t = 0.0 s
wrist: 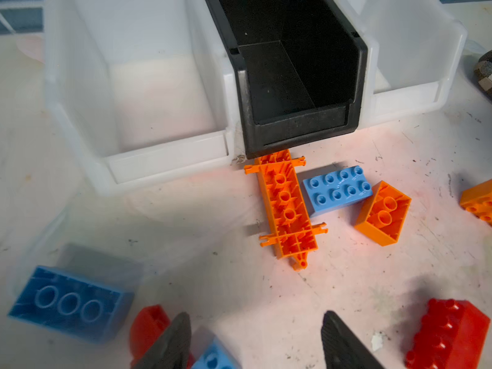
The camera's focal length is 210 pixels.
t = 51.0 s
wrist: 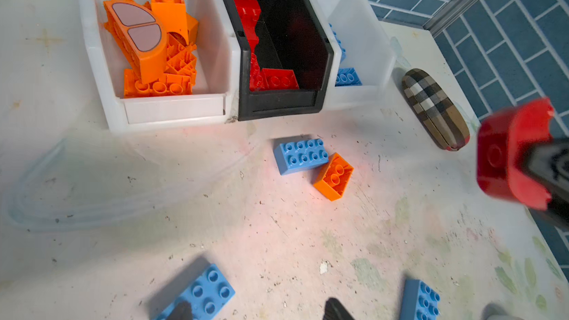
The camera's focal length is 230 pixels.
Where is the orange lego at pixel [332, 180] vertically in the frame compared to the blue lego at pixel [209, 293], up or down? up
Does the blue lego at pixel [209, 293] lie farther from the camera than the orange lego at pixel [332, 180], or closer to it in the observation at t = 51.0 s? closer
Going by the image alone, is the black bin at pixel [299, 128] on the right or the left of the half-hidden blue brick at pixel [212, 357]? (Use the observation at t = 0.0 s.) right
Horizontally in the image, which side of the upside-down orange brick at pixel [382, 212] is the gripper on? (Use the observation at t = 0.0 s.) left
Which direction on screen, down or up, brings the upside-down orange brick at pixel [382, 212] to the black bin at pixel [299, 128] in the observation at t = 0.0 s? up
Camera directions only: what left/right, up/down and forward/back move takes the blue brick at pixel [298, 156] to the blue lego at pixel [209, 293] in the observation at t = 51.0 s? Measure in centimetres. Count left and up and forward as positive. [9.0, -11.3, -8.2]
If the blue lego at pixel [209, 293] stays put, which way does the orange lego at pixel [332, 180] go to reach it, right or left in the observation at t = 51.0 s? left
